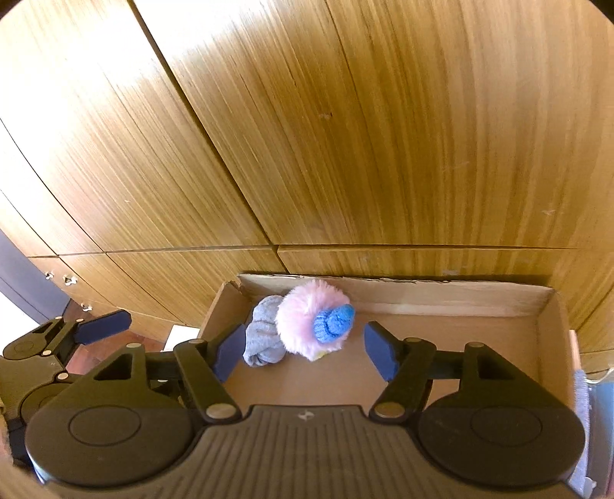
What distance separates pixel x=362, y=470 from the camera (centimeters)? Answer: 3.8 cm
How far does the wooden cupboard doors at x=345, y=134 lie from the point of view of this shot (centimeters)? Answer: 14.9 cm
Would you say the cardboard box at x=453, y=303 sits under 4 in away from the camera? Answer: nope
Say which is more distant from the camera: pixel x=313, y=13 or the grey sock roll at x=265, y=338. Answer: the grey sock roll at x=265, y=338
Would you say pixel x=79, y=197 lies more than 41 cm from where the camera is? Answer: nope
